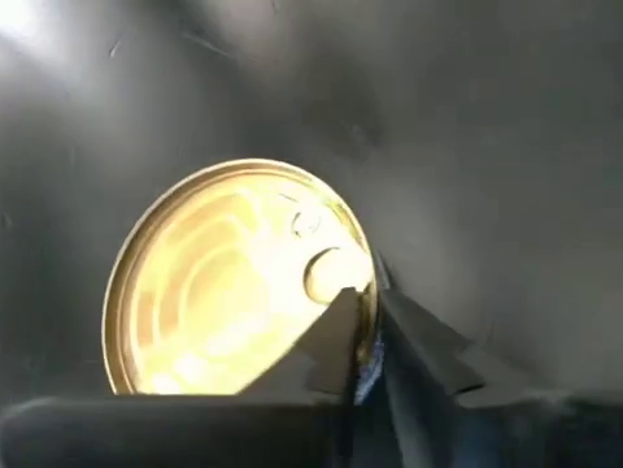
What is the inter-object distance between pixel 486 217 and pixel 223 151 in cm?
10.0

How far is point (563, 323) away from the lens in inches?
4.28

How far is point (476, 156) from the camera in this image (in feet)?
0.427

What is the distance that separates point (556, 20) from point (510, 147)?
4.8cm

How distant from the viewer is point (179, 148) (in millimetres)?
175

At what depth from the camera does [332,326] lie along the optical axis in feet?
0.264

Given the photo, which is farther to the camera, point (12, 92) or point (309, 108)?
point (12, 92)

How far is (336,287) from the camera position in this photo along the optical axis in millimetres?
119

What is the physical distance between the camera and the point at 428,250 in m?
0.127

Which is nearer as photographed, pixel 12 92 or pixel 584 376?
pixel 584 376

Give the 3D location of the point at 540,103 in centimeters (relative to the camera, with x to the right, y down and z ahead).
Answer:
(7.2, -4.1, 12.8)

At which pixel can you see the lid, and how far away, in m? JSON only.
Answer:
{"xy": [230, 278], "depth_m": 0.132}

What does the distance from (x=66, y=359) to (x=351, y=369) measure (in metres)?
0.142

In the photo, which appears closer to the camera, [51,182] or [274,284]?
[274,284]

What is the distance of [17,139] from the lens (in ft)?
0.701

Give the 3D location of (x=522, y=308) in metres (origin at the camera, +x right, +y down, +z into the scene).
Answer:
(0.059, 0.021, 0.113)

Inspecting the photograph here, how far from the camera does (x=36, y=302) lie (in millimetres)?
179

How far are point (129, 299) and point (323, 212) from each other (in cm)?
7.1
